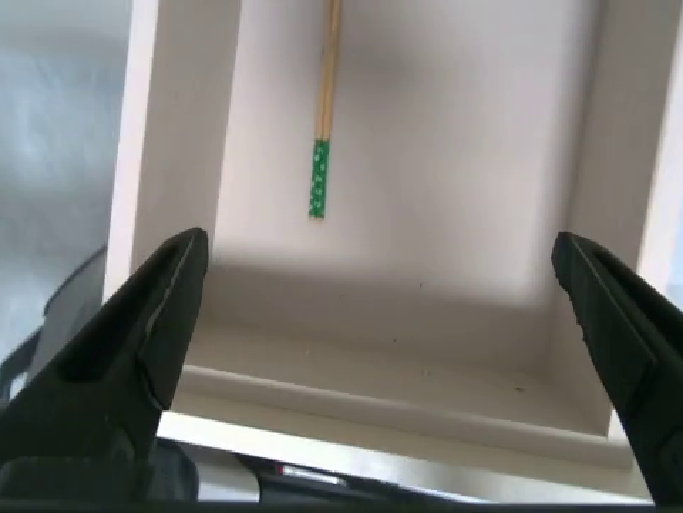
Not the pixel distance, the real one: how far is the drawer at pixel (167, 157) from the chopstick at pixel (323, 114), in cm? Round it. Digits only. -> 15
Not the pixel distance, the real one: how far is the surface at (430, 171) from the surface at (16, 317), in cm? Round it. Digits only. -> 86
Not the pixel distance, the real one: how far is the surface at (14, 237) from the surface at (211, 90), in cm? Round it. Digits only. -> 69
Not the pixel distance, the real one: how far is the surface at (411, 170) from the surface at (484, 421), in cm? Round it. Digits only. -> 23
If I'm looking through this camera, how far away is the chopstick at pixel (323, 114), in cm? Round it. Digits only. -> 43
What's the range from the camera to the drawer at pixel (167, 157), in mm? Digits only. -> 358
